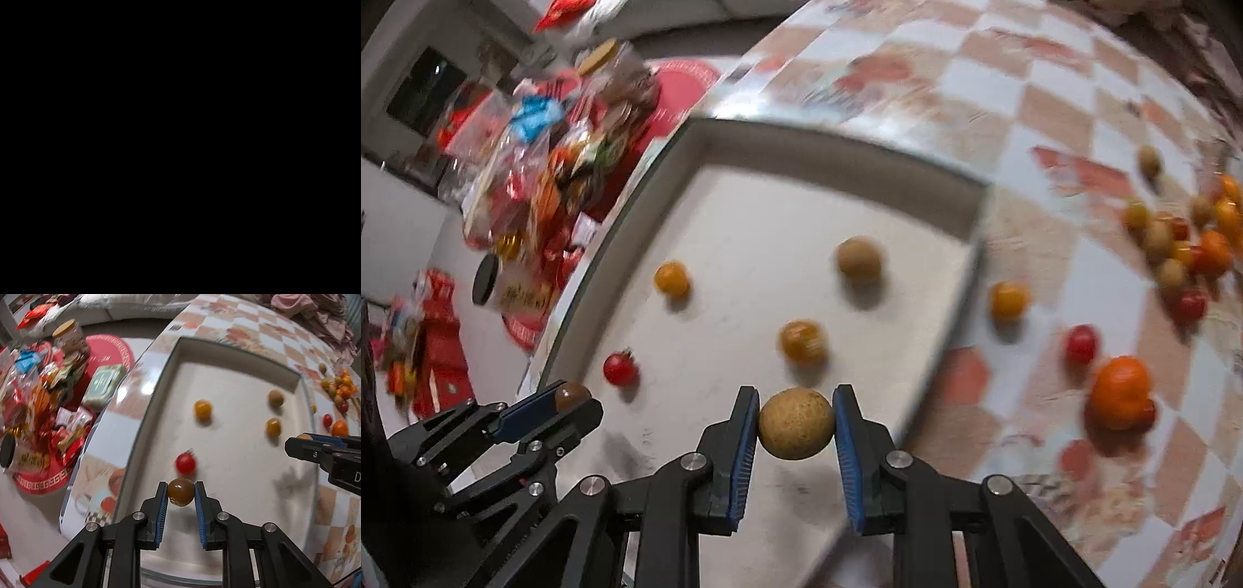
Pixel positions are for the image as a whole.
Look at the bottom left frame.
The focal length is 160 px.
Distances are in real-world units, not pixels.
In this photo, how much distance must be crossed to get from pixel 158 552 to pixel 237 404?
0.200 m

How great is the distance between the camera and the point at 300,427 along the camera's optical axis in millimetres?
176

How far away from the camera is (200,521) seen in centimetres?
7.7

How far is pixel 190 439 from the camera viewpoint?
0.566 feet

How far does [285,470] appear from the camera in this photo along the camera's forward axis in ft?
0.525

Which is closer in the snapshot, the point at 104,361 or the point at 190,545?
the point at 190,545

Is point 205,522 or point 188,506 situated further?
point 188,506

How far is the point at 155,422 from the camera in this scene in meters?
0.181

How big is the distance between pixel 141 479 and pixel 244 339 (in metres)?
0.317

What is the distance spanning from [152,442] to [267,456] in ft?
0.450

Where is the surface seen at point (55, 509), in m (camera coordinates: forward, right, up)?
(0.348, -0.411, -0.220)

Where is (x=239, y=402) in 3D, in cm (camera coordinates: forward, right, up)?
(19.1, 7.8, 5.2)

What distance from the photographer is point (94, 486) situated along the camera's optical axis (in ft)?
0.516

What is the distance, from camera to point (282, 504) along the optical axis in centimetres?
14.6

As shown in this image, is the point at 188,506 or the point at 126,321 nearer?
the point at 188,506

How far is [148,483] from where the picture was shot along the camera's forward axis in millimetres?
156
